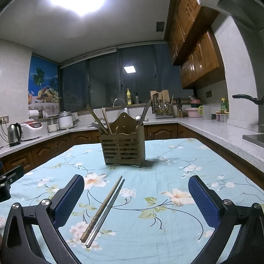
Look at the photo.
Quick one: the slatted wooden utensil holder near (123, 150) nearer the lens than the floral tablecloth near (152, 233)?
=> No.
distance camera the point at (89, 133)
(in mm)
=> 1559 millimeters.
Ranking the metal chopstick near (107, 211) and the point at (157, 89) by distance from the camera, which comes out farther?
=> The point at (157, 89).
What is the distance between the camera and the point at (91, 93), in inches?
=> 87.8 inches.
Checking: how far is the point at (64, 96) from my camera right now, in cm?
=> 231.2 centimeters.
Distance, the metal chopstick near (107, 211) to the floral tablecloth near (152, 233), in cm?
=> 10.2 centimeters.
